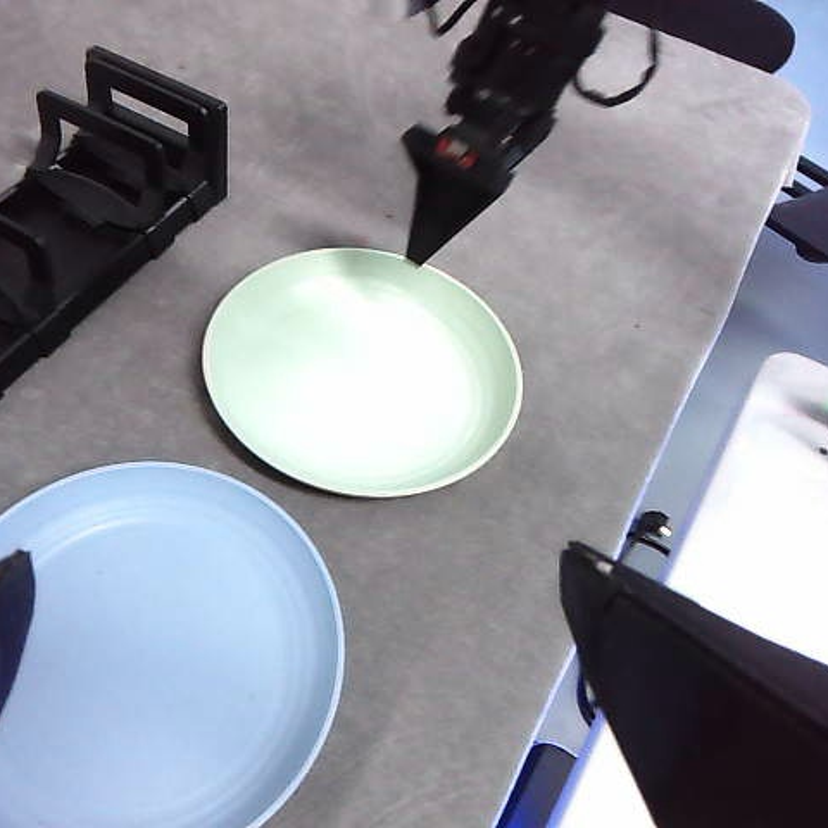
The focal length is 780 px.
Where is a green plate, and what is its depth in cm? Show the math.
Pixel: (357, 366)
Endpoints: (211, 322), (512, 423)
Span in pixels = sqrt((512 - 211)^2 + (423 - 322)^2) = 317 px
True span ≈ 20.1 cm
Distance from the camera = focal length * true span / span in pixels = 780 * 20.1 / 317 = 49.5 cm
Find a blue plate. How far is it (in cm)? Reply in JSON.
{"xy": [173, 699], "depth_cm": 38.1}
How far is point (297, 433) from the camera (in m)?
0.478
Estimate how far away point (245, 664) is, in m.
0.392
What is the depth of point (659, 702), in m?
0.104
